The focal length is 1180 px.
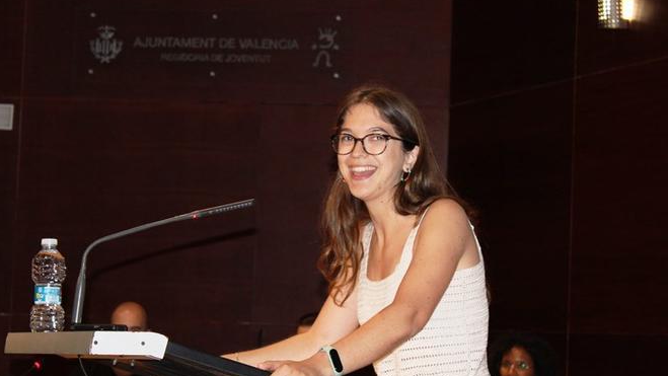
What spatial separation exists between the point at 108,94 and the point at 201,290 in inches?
50.0

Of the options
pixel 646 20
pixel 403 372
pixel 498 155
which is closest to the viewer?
pixel 403 372

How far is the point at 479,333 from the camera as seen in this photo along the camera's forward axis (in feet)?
7.87

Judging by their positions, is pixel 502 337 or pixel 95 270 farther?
pixel 95 270

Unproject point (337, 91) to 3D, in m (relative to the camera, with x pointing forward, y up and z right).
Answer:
(6.87, 0.56, 0.02)

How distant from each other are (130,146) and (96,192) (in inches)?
13.0

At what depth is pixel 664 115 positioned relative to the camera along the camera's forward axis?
201 inches

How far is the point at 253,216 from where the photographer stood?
688 cm

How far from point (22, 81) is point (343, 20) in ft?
6.31

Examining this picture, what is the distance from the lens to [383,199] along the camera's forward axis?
97.9 inches

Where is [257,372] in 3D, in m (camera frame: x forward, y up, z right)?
(1.78, -0.28, -0.12)

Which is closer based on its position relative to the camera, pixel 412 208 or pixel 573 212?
pixel 412 208

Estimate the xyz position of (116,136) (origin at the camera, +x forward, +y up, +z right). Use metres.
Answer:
(6.92, 0.30, -1.28)

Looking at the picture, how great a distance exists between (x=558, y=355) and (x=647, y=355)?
0.59 m

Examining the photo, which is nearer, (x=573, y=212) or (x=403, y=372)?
(x=403, y=372)

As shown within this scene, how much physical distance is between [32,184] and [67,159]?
9.9 inches

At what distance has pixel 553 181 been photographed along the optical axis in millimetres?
5783

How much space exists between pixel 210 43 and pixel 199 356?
5318 mm

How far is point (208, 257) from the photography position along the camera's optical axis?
685 cm

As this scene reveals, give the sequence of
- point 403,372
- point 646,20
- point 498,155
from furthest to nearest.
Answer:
point 498,155, point 646,20, point 403,372

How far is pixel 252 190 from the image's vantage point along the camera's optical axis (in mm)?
6881

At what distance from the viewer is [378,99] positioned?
2.45 meters

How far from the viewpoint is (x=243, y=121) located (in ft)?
22.6
